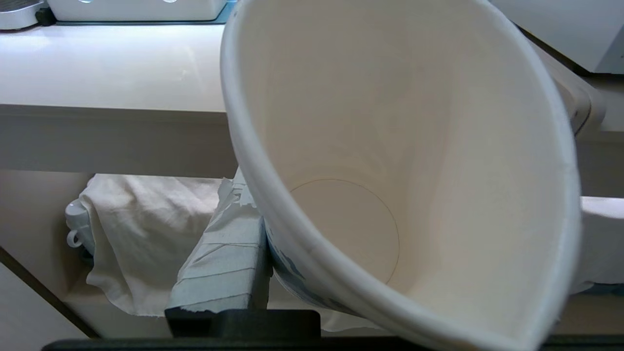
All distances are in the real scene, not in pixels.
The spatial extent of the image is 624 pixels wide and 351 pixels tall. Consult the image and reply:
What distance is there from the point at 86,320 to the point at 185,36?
70.5 cm

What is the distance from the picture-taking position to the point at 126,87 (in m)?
0.37

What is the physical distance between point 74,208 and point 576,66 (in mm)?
898

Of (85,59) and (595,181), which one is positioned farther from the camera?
(85,59)

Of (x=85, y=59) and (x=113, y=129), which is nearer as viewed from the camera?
(x=113, y=129)

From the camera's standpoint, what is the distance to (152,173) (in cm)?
40.6

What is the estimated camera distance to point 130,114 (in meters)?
0.34

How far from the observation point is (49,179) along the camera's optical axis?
0.62 metres

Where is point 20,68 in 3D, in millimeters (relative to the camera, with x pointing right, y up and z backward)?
(-381, 141, -409)

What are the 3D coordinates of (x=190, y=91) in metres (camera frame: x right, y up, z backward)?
(-0.142, 0.097, -0.363)

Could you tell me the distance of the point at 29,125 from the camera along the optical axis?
0.36 metres

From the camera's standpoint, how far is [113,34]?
0.51m

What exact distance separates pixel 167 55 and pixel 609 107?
1.822 ft

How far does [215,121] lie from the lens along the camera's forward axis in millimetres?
338

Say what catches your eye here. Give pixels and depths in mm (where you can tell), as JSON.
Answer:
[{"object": "beige table", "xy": [97, 64], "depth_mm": 423}, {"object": "cup", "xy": [390, 161]}]

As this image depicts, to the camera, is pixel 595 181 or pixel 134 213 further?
pixel 134 213

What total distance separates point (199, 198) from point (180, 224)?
0.211 ft

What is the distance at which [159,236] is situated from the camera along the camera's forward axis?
2.195 ft
